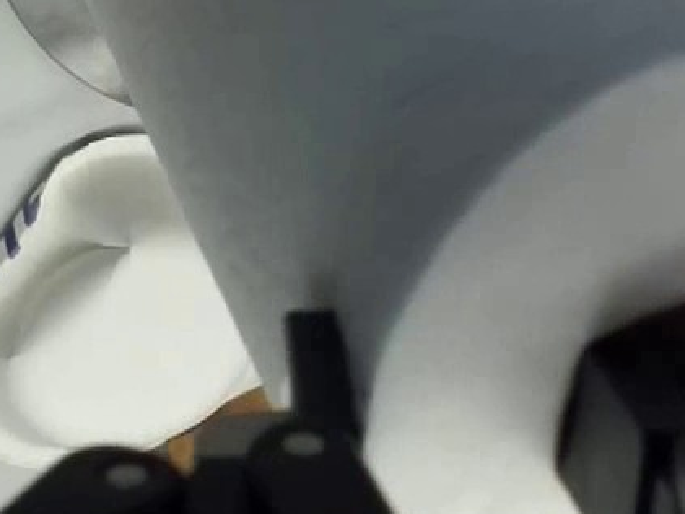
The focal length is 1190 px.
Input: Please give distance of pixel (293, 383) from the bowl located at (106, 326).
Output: 31 centimetres
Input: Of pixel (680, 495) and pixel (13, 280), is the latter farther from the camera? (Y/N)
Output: Y
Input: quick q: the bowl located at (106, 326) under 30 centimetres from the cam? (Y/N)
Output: N
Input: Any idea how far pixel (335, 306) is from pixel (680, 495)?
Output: 5 centimetres
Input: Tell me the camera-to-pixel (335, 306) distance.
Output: 16 centimetres
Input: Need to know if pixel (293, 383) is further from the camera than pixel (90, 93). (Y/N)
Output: N
